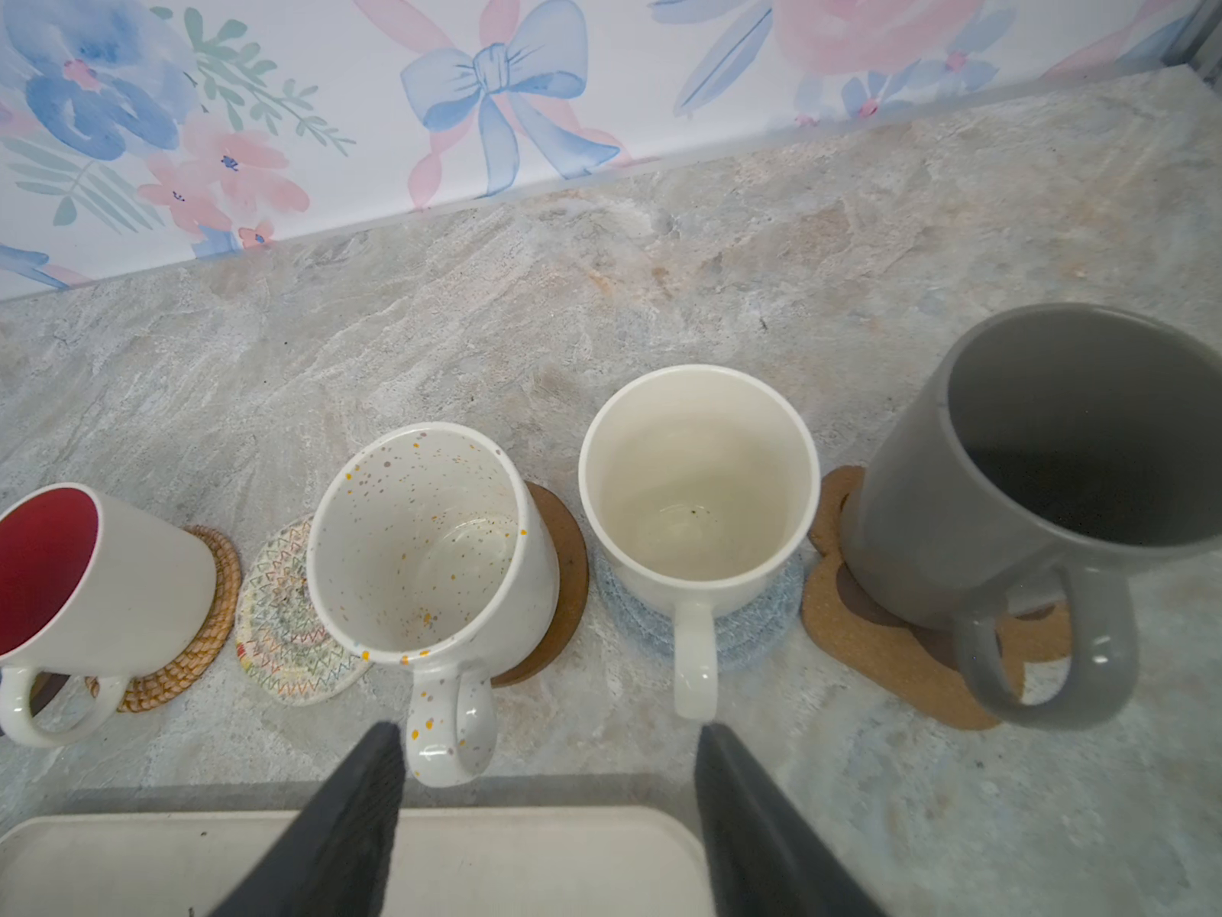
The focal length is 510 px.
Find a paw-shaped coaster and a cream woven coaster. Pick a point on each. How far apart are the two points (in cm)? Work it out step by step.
Paw-shaped coaster: at (877, 650), depth ≈ 23.4 cm
Cream woven coaster: at (282, 627), depth ≈ 30.1 cm
Offset in the image plane ≈ 30.6 cm
Depth offset = 30.1 - 23.4 = 6.7 cm
Total distance = √(offset in the image plane² + depth offset²) = √(30.6² + 6.7²) = 31.3 cm
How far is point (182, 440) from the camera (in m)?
0.39
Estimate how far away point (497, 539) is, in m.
0.28
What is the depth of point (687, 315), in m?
0.34
